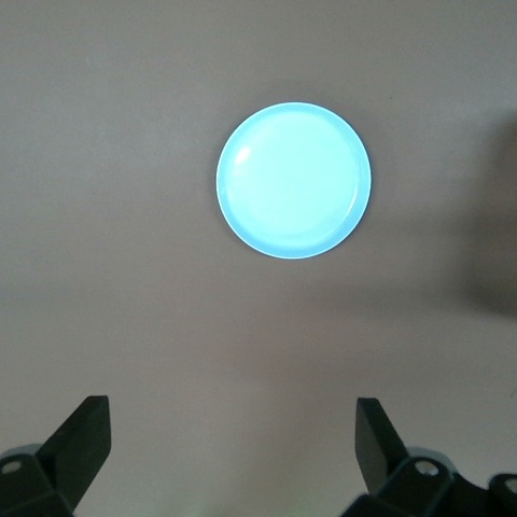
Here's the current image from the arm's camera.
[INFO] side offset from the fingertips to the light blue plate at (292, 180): Right by 0.051 metres.
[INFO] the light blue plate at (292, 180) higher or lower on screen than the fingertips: Higher.
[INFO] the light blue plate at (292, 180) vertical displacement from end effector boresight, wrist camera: Up by 0.133 metres.
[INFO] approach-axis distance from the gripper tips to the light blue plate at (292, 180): 0.362 metres.
